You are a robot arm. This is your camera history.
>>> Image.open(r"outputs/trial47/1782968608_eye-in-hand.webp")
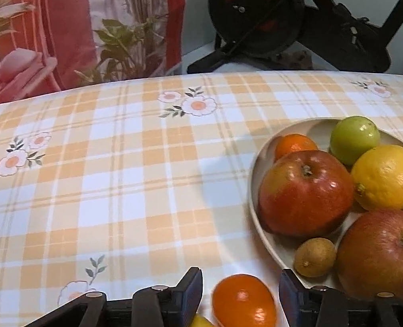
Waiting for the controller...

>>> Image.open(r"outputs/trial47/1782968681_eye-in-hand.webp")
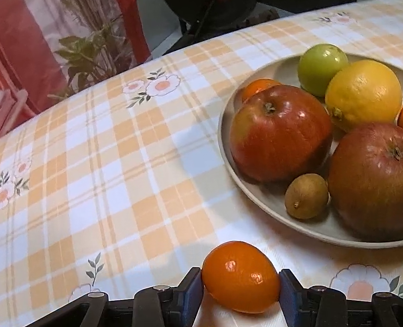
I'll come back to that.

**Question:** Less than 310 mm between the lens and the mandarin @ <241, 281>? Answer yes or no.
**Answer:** yes

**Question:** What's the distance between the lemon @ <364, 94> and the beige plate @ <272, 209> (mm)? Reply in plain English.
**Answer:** About 99 mm apart.

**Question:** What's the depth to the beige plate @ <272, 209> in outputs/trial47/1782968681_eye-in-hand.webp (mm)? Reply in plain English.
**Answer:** 170 mm from the camera.

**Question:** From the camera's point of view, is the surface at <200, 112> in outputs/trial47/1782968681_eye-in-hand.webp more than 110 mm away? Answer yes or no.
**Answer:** yes

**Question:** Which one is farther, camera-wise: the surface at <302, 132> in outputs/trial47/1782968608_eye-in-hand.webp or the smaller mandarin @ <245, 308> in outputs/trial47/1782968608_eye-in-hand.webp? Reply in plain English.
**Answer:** The surface at <302, 132> in outputs/trial47/1782968608_eye-in-hand.webp, by depth.

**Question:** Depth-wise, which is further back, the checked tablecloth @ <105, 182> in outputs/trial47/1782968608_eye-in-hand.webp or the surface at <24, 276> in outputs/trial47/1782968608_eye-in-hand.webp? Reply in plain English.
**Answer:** The checked tablecloth @ <105, 182> in outputs/trial47/1782968608_eye-in-hand.webp is deeper.

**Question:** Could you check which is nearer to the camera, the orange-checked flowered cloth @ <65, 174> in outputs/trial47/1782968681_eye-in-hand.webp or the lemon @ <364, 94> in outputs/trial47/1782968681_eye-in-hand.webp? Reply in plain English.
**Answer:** The closer one is the lemon.

